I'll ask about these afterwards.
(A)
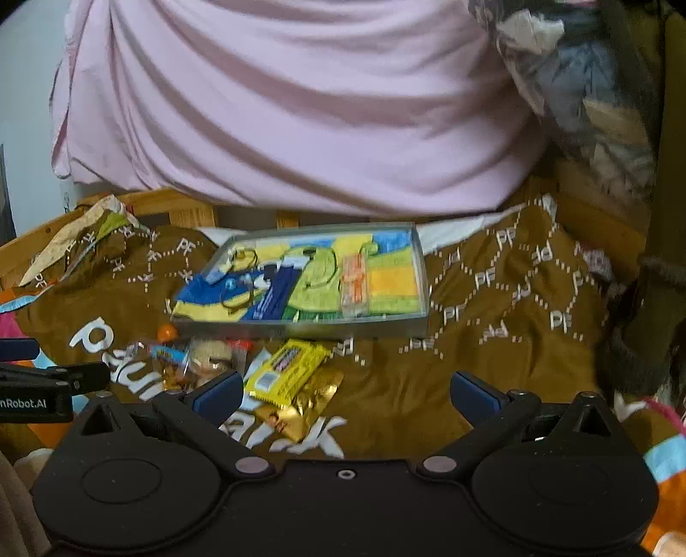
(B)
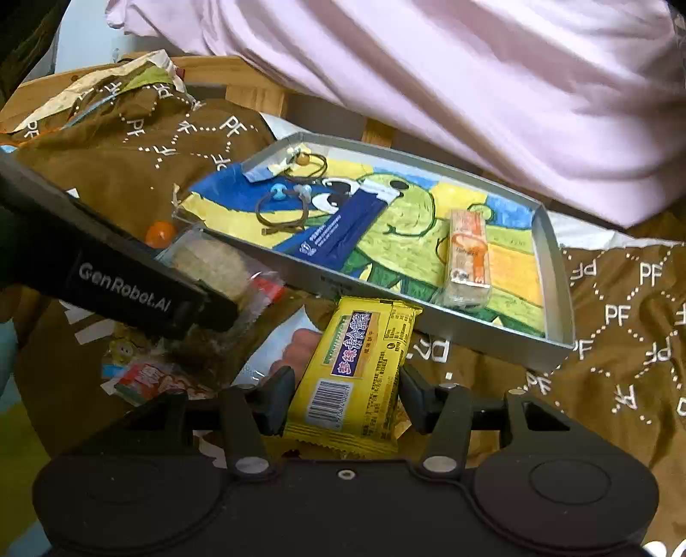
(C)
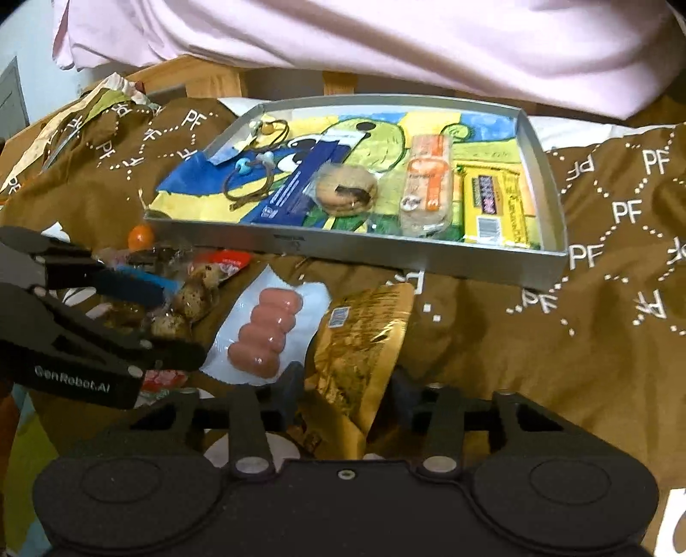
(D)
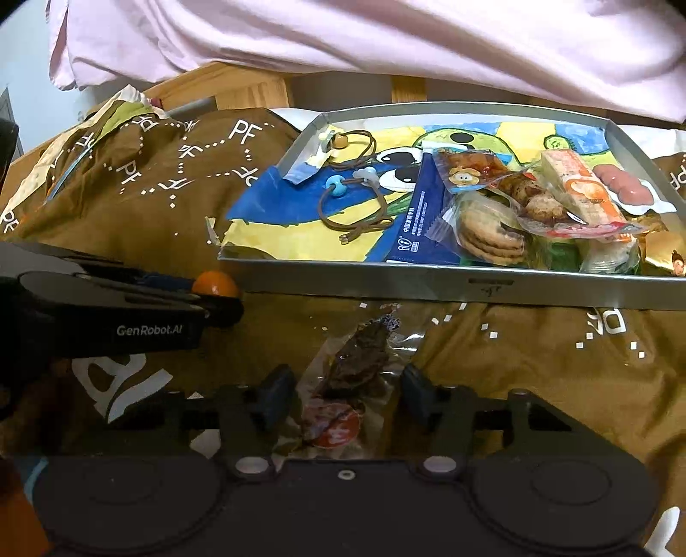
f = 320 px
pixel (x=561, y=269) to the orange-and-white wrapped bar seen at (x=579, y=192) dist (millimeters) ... 63
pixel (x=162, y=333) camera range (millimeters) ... 113
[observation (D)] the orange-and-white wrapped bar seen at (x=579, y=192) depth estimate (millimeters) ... 167
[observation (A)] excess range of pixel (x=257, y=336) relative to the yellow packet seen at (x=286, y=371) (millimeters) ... 67
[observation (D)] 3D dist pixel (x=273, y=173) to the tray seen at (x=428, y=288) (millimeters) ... 168
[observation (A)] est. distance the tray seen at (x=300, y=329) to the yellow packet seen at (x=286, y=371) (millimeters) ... 66
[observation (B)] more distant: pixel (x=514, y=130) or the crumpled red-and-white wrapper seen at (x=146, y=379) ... pixel (x=514, y=130)
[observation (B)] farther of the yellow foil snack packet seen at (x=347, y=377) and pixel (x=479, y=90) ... pixel (x=479, y=90)
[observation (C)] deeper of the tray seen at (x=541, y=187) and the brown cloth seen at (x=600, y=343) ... tray
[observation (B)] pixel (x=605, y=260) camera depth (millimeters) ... 274
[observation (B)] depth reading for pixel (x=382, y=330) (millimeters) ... 164
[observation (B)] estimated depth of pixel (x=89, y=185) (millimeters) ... 222
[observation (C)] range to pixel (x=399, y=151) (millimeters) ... 304
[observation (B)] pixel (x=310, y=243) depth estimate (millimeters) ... 275
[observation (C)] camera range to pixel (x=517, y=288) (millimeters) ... 188
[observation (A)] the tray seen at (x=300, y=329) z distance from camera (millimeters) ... 383
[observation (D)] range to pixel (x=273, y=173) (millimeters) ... 254
